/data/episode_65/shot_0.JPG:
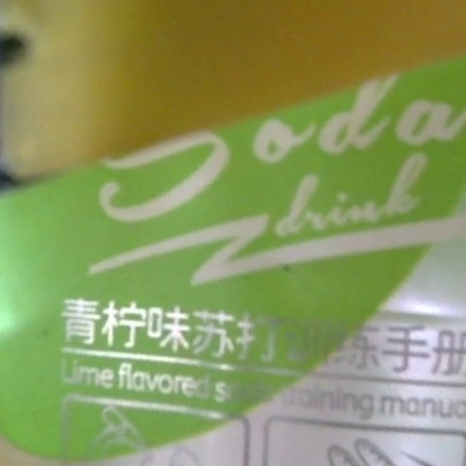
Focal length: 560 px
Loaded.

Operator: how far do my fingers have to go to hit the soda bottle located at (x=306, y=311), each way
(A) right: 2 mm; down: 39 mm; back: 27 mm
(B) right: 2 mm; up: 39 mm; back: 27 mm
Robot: (B)
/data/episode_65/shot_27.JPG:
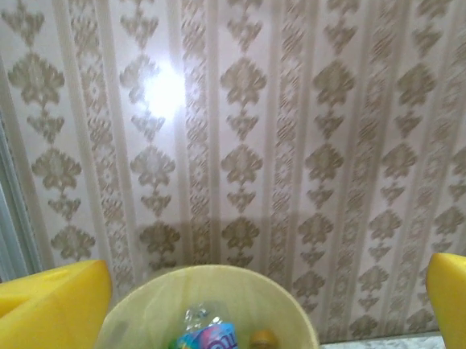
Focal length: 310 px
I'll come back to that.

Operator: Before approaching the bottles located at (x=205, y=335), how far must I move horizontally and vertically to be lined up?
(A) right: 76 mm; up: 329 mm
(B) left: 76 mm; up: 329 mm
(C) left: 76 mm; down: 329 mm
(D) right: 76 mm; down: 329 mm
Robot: (C)
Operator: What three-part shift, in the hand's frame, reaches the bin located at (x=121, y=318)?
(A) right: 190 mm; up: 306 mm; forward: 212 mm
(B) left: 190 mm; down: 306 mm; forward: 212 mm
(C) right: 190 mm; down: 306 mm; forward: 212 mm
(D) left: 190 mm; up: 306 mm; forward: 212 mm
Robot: (B)
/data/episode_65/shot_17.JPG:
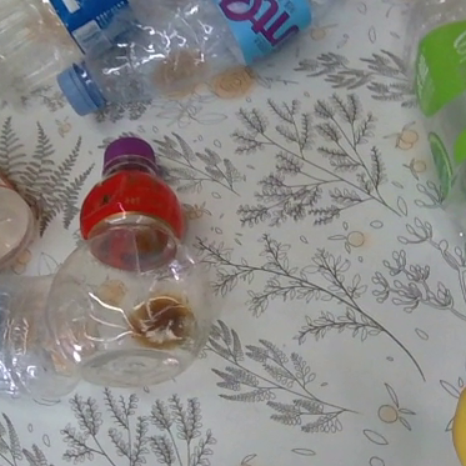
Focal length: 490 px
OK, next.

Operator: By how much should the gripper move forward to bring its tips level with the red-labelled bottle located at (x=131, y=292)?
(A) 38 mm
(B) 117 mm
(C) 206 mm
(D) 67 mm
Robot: (B)
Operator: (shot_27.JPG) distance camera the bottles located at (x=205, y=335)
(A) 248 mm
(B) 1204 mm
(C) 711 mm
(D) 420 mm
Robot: (D)
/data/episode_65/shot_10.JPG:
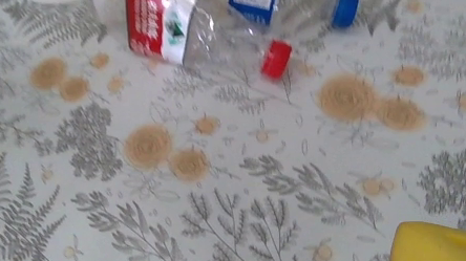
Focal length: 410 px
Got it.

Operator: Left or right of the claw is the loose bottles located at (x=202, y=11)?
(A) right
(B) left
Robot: (A)
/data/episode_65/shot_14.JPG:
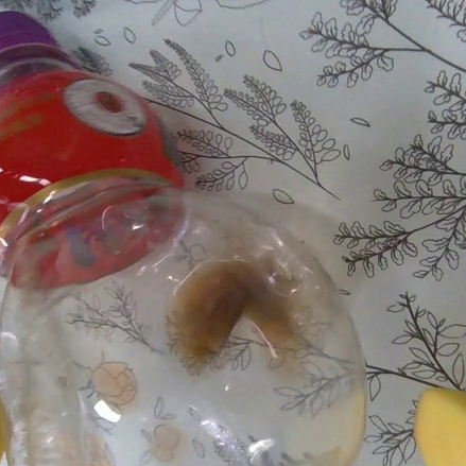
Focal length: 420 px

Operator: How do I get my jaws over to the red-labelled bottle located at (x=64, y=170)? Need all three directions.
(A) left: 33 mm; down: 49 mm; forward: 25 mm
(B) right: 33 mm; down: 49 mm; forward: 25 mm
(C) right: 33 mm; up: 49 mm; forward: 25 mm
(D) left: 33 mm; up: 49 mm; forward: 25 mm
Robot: (D)
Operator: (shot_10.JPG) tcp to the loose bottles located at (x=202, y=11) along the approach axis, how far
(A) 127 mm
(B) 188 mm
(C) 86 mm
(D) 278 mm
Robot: (D)
